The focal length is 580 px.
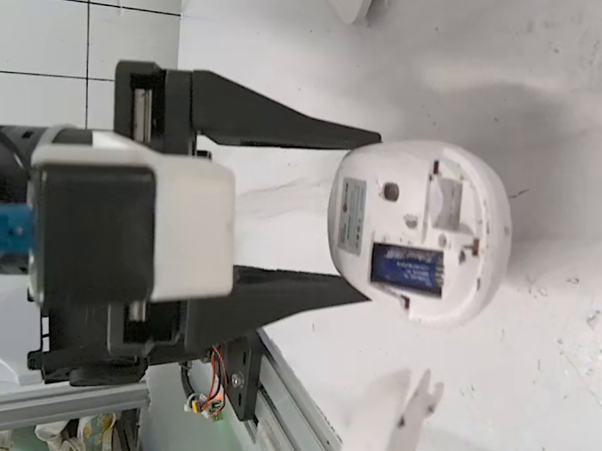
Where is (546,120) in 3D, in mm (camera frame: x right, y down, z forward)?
(87, -35, 197)

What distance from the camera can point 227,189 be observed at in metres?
0.128

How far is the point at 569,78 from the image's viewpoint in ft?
0.616

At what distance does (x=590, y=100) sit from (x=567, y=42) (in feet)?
0.071

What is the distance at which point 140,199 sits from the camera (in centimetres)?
12.4

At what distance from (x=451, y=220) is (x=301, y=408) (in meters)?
0.246

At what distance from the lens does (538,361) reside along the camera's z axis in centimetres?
20.3

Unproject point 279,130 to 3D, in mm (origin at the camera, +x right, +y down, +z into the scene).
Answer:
(-7, -32, 208)

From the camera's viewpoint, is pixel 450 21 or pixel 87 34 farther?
pixel 87 34

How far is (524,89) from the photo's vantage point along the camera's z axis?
206mm

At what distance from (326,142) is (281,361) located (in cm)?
23.7

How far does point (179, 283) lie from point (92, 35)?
65.3cm

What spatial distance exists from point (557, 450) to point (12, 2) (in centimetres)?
69.5

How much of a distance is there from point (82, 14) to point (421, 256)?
0.633m

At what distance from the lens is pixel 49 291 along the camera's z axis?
0.411 ft

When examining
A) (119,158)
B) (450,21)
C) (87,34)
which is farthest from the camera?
(87,34)

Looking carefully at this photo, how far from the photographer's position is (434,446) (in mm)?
260

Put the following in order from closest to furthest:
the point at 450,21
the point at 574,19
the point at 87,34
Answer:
the point at 574,19 < the point at 450,21 < the point at 87,34

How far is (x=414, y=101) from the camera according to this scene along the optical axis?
0.267 m

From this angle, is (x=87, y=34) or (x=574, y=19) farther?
(x=87, y=34)

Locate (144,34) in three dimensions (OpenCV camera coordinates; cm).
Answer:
(-19.2, -22.2, 72.2)

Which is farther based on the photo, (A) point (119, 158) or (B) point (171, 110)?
(B) point (171, 110)

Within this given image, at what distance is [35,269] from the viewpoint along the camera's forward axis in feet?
0.411
